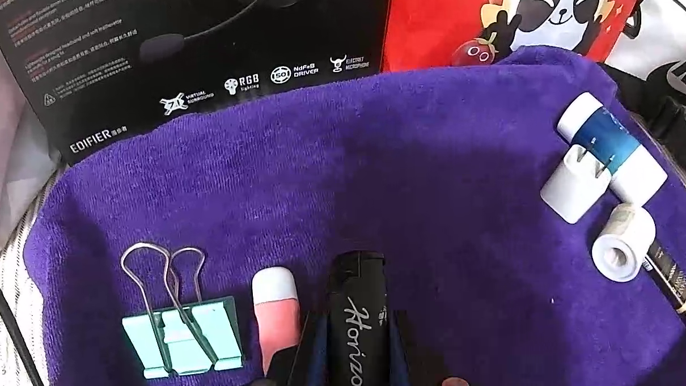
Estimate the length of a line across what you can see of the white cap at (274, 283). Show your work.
True span ≈ 1.6 cm
Edge pixels: (252, 287), (294, 281)
Span in pixels = √((294 - 252)² + (287 - 281)²) = 42 px
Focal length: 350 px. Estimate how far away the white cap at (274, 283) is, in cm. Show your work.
Distance = focal length × true span / span in pixels = 350 × 1.6 / 42 = 13.3 cm
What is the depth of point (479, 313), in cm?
13.3
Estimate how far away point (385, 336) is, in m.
0.113
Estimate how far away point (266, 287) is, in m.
0.121
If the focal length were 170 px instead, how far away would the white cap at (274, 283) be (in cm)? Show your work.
Distance = focal length × true span / span in pixels = 170 × 1.6 / 42 = 6.5 cm
